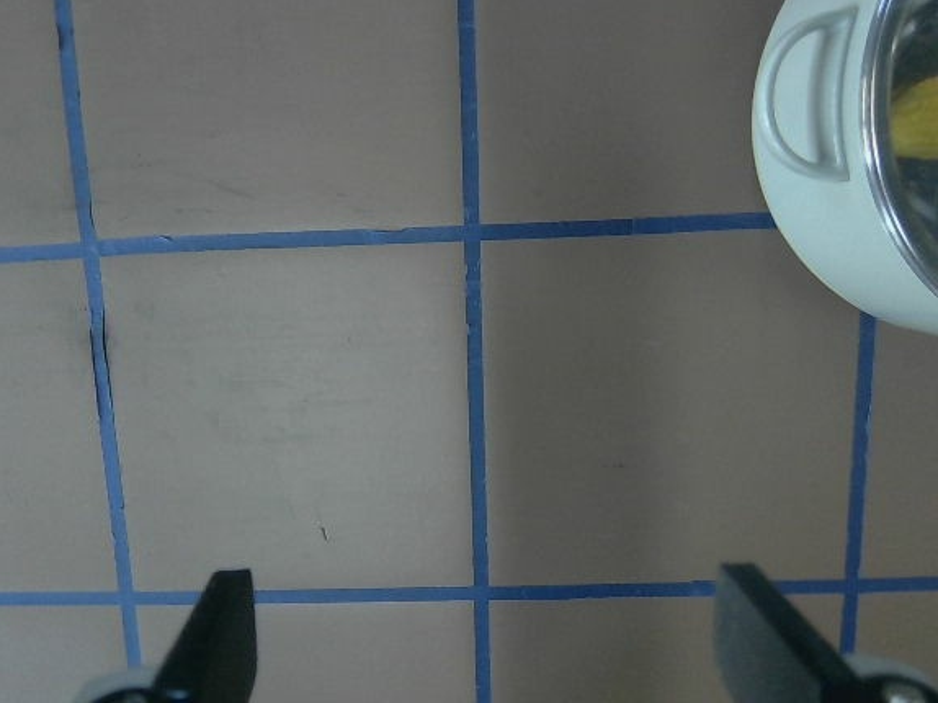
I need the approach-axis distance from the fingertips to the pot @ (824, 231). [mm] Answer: 222
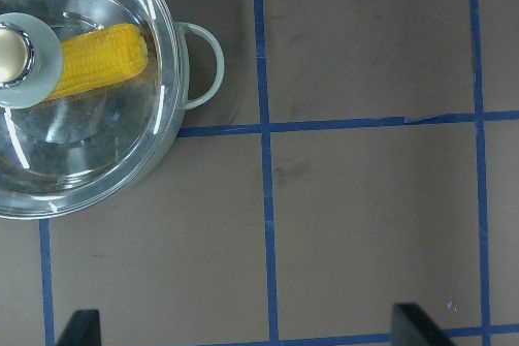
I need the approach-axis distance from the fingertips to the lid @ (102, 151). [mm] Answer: 297
